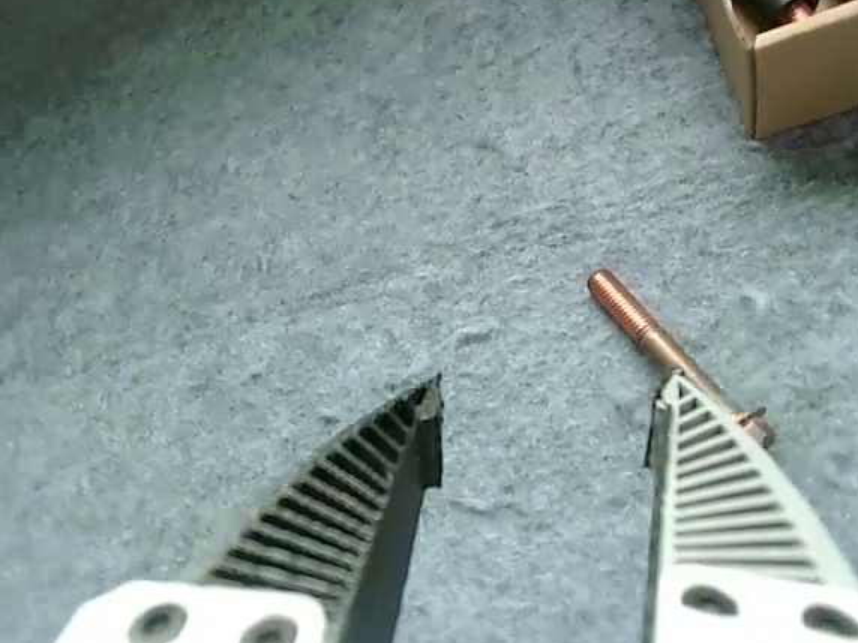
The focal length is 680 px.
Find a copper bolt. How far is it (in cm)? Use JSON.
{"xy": [608, 291], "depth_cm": 22.3}
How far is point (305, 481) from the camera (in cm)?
9.8
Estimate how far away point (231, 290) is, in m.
0.30
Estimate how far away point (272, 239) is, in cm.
29.6
